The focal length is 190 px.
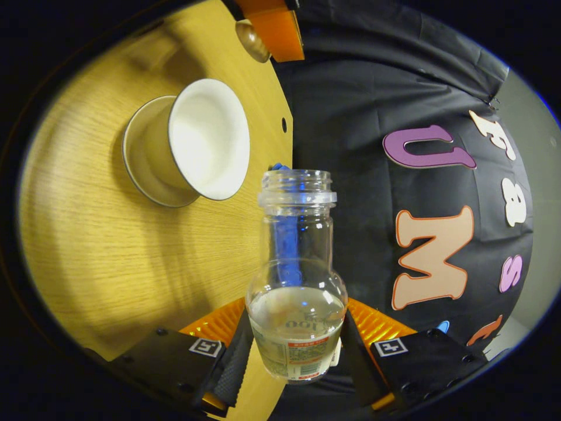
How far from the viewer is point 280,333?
3.32 inches

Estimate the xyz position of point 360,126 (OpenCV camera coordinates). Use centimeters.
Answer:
(30.1, -37.5, 61.5)

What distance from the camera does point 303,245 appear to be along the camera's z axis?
0.305ft

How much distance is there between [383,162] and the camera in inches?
22.18

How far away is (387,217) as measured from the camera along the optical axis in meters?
0.522

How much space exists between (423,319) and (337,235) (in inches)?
18.57

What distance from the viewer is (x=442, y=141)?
1.592ft

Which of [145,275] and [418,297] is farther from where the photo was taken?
[418,297]

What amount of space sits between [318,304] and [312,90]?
0.971 m

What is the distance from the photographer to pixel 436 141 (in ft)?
1.624

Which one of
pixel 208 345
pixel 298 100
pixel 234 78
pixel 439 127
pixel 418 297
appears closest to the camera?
pixel 208 345

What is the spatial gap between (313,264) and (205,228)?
14.5 centimetres

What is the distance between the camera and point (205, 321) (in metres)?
0.094

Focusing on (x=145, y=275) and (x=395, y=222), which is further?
(x=395, y=222)

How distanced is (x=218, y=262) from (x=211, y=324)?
0.122 metres

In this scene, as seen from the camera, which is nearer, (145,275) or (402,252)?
(145,275)

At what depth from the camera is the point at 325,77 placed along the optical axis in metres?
0.735

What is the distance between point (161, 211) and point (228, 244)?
0.118m

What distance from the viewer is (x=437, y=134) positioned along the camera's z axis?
0.501 metres

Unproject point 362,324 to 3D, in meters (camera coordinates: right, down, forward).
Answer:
(0.048, 0.079, 0.087)

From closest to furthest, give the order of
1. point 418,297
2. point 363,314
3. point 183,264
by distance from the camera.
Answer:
point 363,314 → point 183,264 → point 418,297

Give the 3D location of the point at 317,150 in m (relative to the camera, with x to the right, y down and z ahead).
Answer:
(0.134, -0.254, 0.654)

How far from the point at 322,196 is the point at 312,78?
1.045 m
